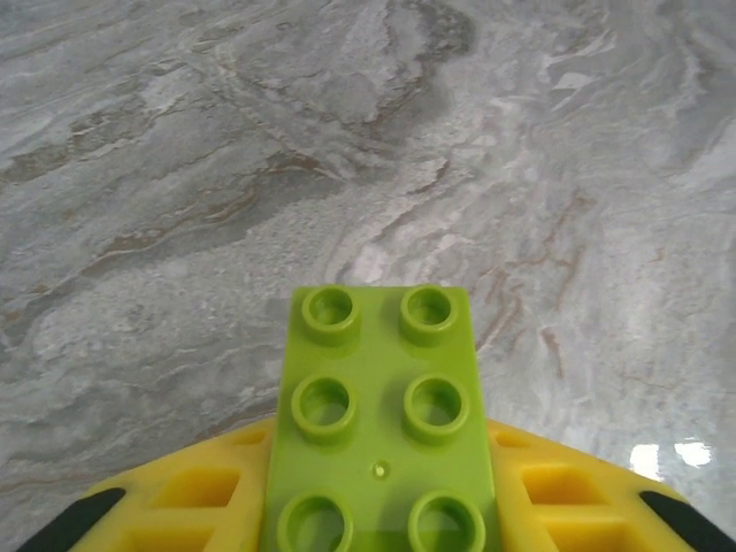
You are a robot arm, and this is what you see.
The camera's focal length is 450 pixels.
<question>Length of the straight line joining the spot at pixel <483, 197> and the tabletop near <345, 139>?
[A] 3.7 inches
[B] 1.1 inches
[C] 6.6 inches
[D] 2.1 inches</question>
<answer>A</answer>
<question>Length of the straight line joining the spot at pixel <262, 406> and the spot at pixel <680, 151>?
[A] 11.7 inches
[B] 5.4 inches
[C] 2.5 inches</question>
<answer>A</answer>
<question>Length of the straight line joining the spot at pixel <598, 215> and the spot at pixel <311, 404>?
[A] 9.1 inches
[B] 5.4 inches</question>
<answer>A</answer>
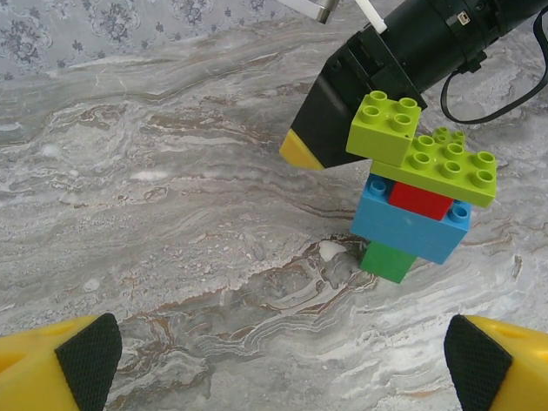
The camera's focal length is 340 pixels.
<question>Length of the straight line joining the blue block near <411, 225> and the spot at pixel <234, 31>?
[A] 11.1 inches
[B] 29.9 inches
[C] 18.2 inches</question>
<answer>C</answer>
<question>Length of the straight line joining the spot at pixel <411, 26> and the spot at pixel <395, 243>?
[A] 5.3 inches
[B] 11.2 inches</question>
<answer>A</answer>
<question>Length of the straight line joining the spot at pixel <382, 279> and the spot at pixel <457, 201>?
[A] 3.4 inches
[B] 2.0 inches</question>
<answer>A</answer>
